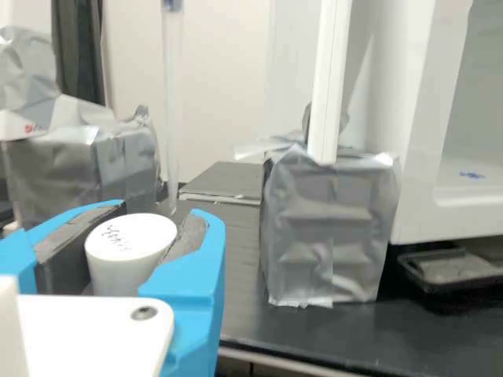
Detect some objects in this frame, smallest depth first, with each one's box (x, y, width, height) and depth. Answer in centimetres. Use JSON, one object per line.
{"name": "white vertical post", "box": [307, 0, 45, 165], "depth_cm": 22.8}
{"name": "white cabinet", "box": [339, 0, 164, 243], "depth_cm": 24.8}
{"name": "white vertical post", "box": [161, 0, 22, 212], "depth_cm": 25.1}
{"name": "silver foil wrapped box", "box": [259, 145, 140, 162], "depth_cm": 25.7}
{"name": "black tray", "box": [398, 248, 105, 45], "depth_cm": 28.1}
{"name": "silver foil wrapped box", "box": [0, 26, 160, 203], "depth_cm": 29.3}
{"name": "gray flat box", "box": [180, 162, 83, 41], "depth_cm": 61.7}
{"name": "black curtain", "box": [52, 0, 53, 104], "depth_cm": 103.8}

